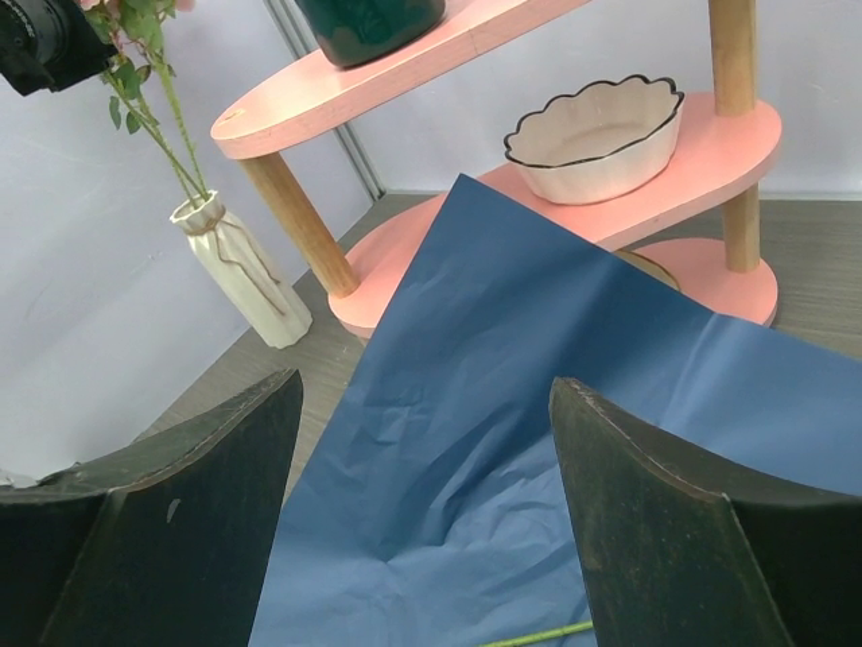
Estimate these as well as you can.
Find the left/right offset of the white scalloped bowl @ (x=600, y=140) relative to the tips of the gripper.
148 millimeters to the right.
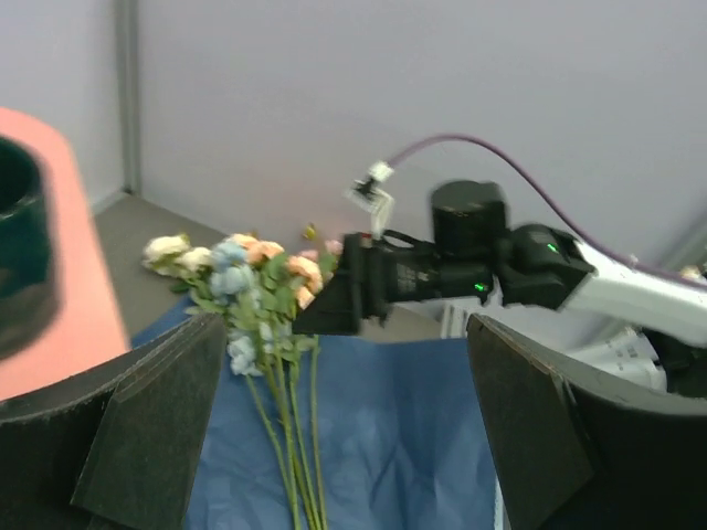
Find the left/right offset of the vase relative to the tips of the gripper.
148 millimeters to the left.
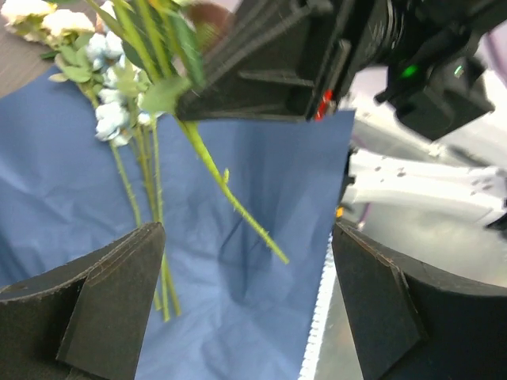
Find the left/right offset of the paper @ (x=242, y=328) relative to the tips of the gripper.
13 millimeters to the left.
